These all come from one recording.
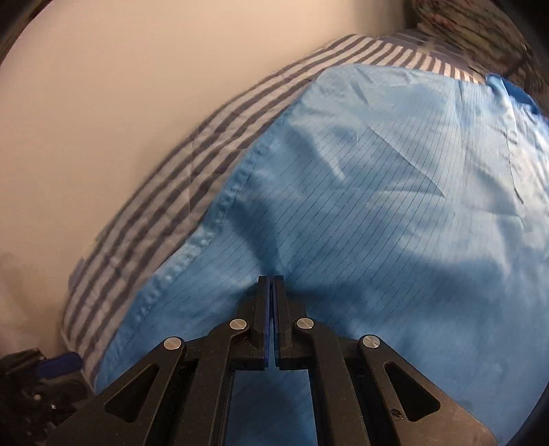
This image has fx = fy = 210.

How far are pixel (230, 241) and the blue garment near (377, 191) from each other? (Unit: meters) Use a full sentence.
As the crow flies, pixel (230, 241) to the blue garment near (377, 191) is 0.097 metres.

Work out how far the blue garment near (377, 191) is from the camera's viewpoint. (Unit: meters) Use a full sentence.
By my estimate, the blue garment near (377, 191) is 0.116 metres from the camera.

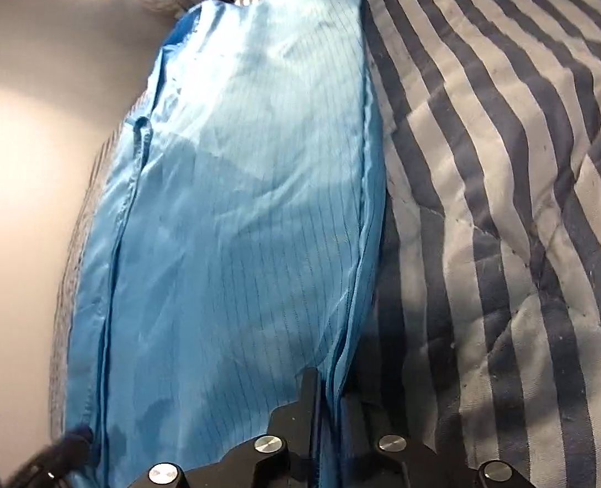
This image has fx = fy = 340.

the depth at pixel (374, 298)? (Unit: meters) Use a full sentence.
The estimated depth of pixel (374, 298) from the camera is 0.131 metres.

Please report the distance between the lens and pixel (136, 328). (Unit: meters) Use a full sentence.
The distance between the lens and pixel (136, 328) is 0.261 metres.

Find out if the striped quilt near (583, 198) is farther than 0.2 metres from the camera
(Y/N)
N.

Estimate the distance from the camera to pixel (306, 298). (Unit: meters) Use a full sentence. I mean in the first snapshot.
From the lens, pixel (306, 298) is about 0.108 metres away.

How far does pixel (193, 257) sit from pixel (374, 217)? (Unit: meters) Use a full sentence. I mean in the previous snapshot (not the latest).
Between pixel (374, 217) and pixel (193, 257), the distance is 0.114 metres.

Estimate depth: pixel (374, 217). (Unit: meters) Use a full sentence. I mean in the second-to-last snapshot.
Relative to the camera, pixel (374, 217) sits at a depth of 0.110 metres.

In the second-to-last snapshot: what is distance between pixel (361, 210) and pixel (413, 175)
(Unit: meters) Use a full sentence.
The vector from pixel (361, 210) to pixel (413, 175) has a length of 0.051 metres.

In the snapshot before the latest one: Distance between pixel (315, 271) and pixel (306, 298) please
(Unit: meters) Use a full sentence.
The distance from pixel (315, 271) to pixel (306, 298) is 0.016 metres.

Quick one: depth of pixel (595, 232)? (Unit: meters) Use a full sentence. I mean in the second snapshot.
The range from the camera to pixel (595, 232) is 0.083 metres.

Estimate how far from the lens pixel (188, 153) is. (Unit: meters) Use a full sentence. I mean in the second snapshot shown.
The estimated depth of pixel (188, 153) from the camera is 0.282 metres.

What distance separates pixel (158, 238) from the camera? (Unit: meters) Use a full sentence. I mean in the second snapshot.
Pixel (158, 238) lies at roughly 0.280 metres from the camera.

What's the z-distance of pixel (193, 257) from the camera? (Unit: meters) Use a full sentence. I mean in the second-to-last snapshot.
By my estimate, pixel (193, 257) is 0.129 metres from the camera.

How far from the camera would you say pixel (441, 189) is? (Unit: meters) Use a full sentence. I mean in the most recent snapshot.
From where the picture was taken, pixel (441, 189) is about 0.133 metres away.

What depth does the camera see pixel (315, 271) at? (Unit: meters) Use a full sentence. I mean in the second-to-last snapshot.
Measured from the camera, pixel (315, 271) is 0.109 metres away.

